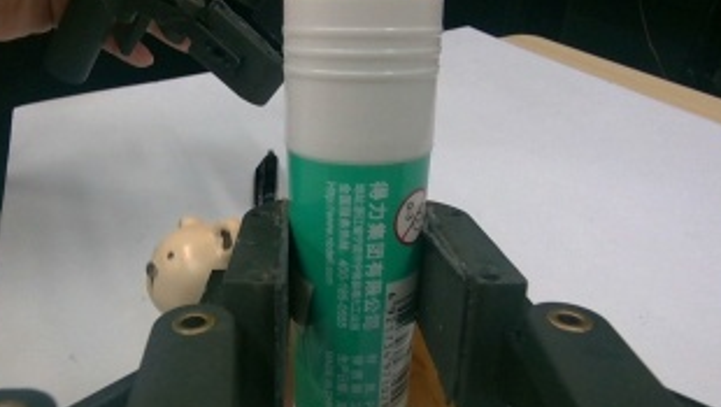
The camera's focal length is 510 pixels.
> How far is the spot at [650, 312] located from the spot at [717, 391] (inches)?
1.6 in
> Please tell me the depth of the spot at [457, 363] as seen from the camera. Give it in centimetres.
7.9 cm
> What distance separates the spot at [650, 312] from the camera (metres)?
0.241 m
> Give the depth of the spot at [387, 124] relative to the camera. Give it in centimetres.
7.9 cm
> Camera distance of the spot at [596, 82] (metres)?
0.472 m
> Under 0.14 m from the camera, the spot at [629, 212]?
No
